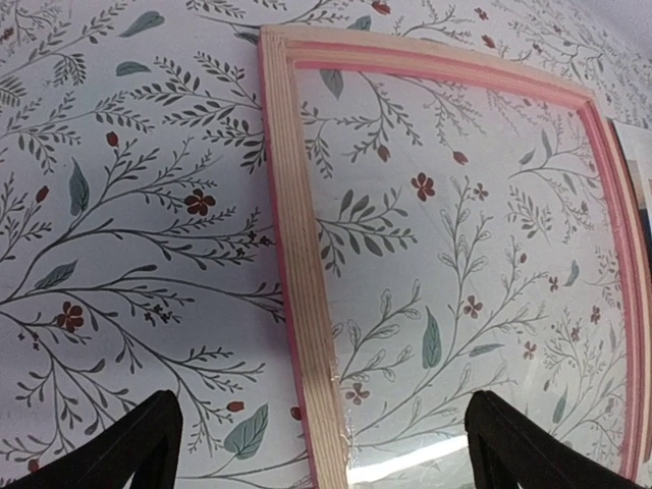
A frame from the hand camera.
The camera is separated from the spot at <44, 70> by 0.154 m.
The camera's distance to the spot at <404, 98> comes out to 0.210 m.
The spot at <377, 108> has a depth from the camera of 0.203 m.
